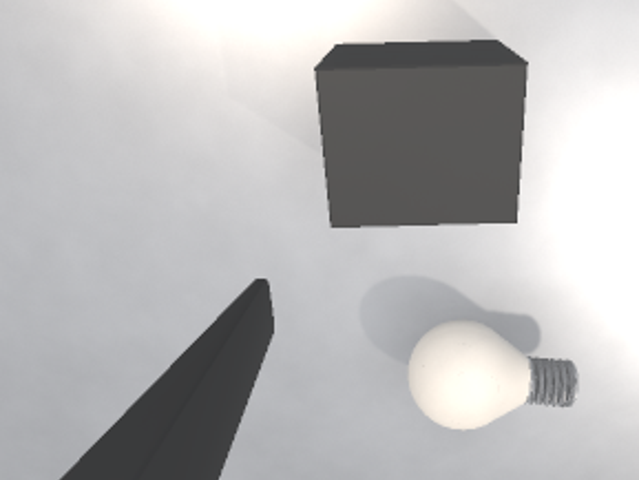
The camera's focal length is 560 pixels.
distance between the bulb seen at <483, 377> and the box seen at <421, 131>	129 millimeters
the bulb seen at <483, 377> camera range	258 millimeters
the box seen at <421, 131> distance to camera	194 millimeters
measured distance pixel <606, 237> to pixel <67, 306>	294 millimeters
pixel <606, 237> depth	272 millimeters
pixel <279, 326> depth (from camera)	322 millimeters
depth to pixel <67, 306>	334 millimeters
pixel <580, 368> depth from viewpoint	308 millimeters
